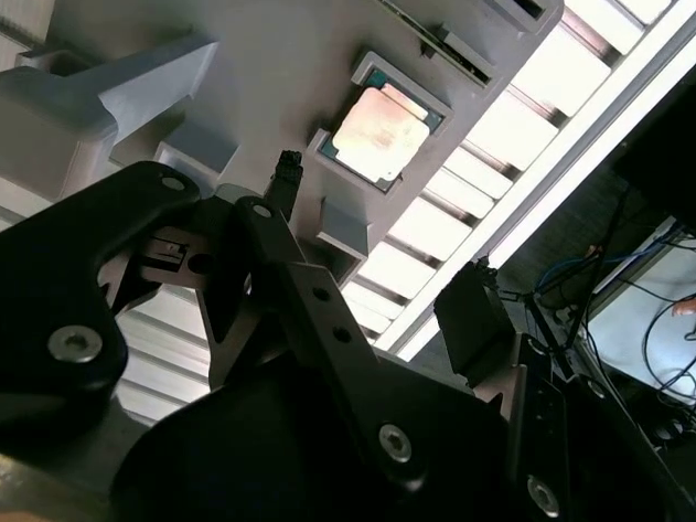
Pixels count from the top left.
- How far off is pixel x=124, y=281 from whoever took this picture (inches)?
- Approximately 3.6 inches
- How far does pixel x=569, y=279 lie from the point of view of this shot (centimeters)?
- Approximately 128.8 centimeters
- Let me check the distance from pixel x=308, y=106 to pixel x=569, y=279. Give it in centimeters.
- Approximately 125.2 centimeters
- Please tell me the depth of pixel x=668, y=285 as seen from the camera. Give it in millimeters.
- Approximately 1194 millimeters
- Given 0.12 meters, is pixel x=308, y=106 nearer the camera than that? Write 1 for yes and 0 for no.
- 0
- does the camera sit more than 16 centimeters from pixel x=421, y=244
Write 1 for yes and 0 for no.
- 1
